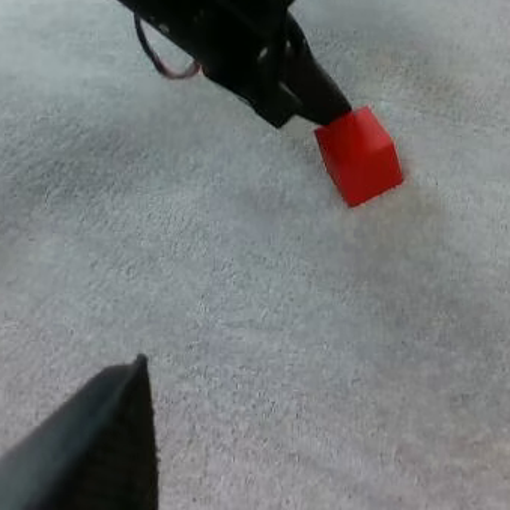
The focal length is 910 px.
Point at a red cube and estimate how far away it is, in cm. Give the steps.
Pixel: (357, 149)
Edges: (341, 118), (379, 193)
Size in the image = sqrt((379 - 341)^2 + (193 - 118)^2) = 84 px
Real size: about 5.3 cm
Depth = focal length * real size / size in the image = 910 * 5.3 / 84 = 57.4 cm
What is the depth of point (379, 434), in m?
0.474
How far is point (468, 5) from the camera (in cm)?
69.0
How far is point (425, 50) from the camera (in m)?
0.666
